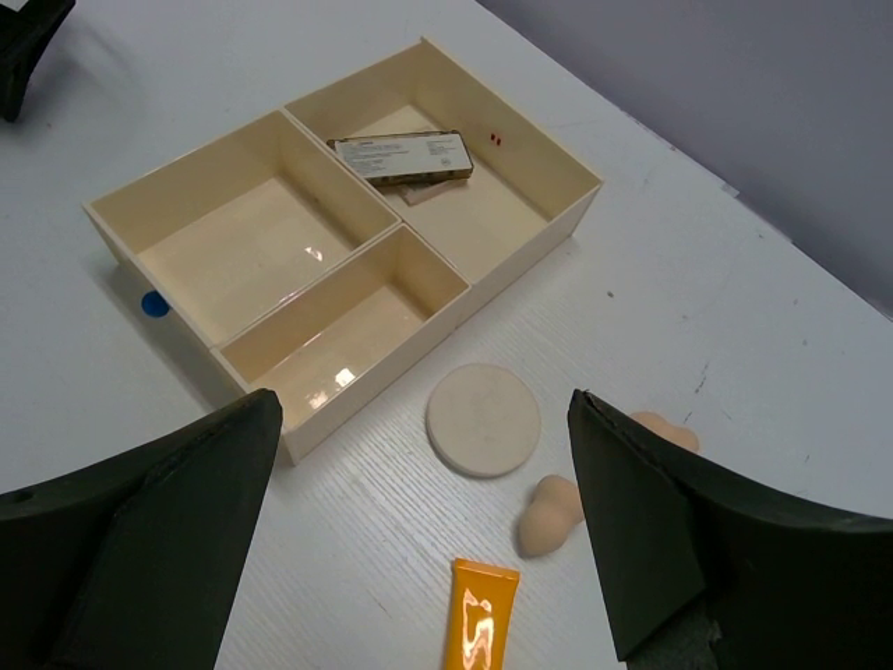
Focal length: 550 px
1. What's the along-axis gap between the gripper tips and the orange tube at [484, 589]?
0.020 meters.
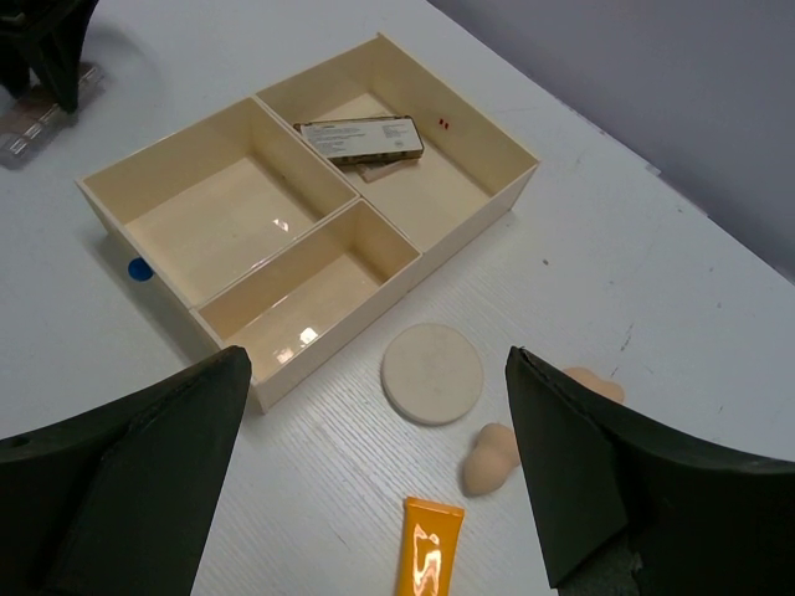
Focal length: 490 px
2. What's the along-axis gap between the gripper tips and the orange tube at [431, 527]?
0.019 meters.
